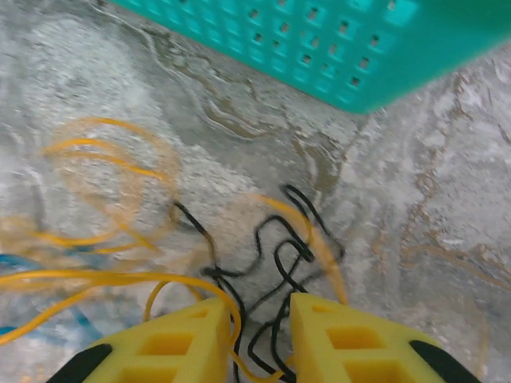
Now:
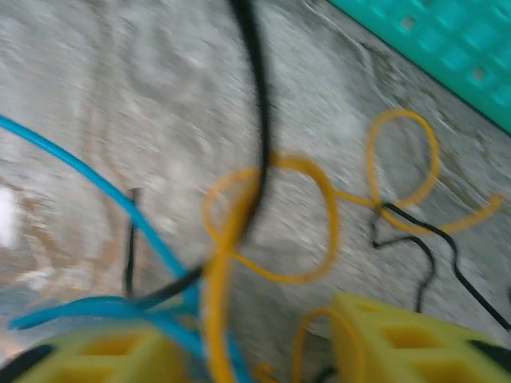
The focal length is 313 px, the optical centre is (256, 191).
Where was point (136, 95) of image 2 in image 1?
out of view
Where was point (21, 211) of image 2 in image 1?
out of view
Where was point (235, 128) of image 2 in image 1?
[41, 119]
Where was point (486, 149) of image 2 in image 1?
[253, 89]
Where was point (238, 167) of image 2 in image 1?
[47, 148]
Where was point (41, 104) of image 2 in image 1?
out of view
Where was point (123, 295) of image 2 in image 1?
out of view
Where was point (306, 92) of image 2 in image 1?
[99, 77]
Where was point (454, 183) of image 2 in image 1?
[229, 121]
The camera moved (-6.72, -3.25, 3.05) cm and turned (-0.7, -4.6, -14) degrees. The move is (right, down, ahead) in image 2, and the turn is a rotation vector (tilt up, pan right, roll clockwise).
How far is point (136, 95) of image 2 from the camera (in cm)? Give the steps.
In image 1: out of view, so can't triangulate
Estimated depth ≈ 11.7 cm
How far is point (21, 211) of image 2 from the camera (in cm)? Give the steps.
In image 1: out of view, so can't triangulate
Estimated depth ≈ 10.3 cm
